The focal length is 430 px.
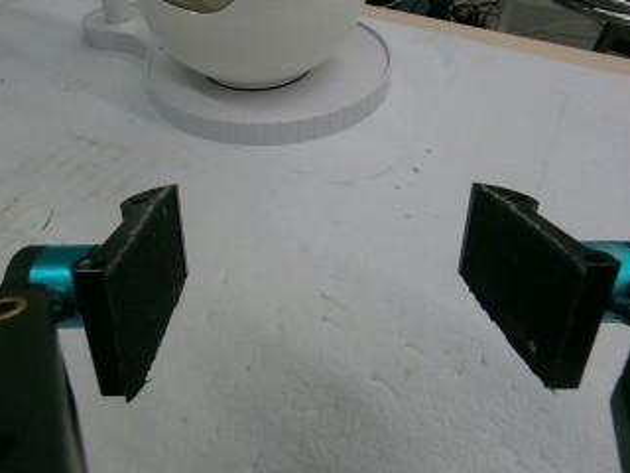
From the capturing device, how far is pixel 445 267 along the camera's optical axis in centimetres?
18.8

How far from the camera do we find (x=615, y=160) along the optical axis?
0.782 feet

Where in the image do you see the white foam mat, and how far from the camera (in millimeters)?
[345, 395], 150 millimeters

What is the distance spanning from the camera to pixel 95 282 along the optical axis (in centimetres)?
7.0

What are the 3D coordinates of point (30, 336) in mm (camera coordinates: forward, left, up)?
(60, 42, -15)

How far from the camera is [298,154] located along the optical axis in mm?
240

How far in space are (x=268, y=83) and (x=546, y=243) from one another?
205 millimetres

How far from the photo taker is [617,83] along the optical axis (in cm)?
29.2

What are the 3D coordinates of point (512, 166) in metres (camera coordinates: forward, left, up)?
(0.234, -0.105, 0.037)

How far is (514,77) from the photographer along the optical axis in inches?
11.71

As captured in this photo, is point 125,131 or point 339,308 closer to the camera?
point 339,308

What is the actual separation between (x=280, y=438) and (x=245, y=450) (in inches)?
0.47

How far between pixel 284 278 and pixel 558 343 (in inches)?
4.57

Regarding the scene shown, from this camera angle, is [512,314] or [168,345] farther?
[168,345]

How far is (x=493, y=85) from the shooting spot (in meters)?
0.290

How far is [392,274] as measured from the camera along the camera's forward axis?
0.185 metres

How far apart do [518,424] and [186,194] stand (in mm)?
173

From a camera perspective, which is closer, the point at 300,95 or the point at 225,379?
the point at 225,379
